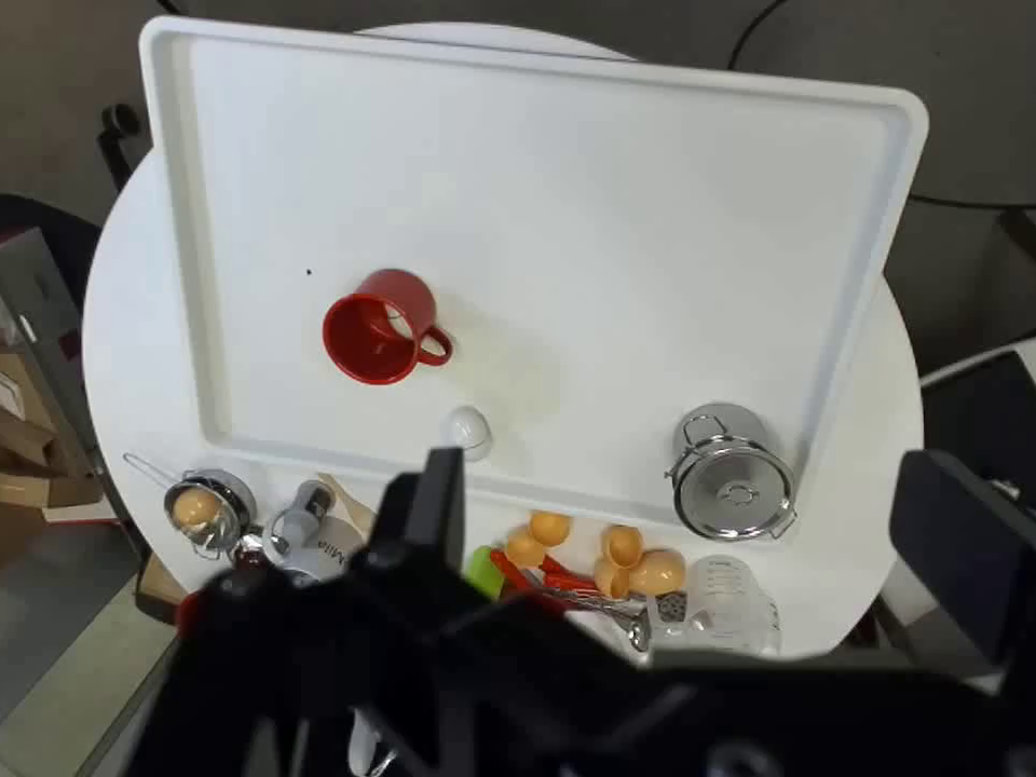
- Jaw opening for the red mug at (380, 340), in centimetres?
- 10.7 centimeters
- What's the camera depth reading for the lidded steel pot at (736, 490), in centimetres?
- 69.3 centimeters
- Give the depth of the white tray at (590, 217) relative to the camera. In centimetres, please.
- 69.3 centimeters
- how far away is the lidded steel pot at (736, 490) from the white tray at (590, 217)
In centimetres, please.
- 27.1 centimeters
